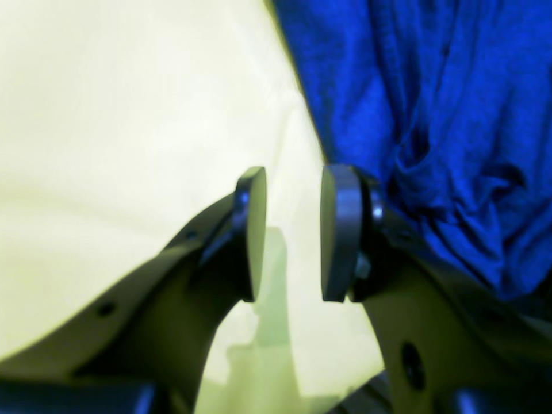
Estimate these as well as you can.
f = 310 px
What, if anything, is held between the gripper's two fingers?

Nothing is held between the gripper's fingers.

What's the distance to the spot at x=374, y=23 from the camera position in centimetres? Tell me briefly.

19.2 cm or so.

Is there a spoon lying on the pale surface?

No, there is no spoon on the pale surface.

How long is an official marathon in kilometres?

About 42.2 kilometres

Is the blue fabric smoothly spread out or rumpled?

The blue fabric is rumpled, with visible folds.

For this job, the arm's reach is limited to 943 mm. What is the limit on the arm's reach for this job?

943 mm

